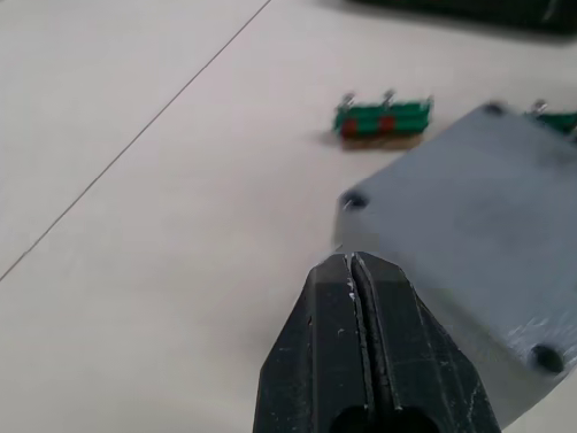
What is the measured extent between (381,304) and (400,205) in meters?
0.058

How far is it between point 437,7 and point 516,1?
0.157ft

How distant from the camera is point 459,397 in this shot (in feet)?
0.186

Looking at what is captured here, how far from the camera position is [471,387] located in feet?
0.193

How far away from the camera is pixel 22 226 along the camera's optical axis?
19.7 centimetres

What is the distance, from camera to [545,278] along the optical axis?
10.8 cm

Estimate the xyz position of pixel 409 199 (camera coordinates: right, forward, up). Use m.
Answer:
(0.034, 0.125, 0.005)

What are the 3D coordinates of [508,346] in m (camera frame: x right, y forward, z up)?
(0.048, 0.095, -0.028)

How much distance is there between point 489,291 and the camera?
0.105 m

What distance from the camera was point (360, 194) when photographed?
0.126 m

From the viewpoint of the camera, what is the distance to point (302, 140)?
222 mm

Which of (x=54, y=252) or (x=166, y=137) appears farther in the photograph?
(x=166, y=137)

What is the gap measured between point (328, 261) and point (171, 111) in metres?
0.178

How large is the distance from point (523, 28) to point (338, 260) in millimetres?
270

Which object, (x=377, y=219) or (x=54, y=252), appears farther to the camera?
(x=54, y=252)

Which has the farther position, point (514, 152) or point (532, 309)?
point (514, 152)

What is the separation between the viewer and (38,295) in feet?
0.567

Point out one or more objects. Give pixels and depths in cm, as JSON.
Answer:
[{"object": "lid", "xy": [512, 227], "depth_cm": 11.9}]
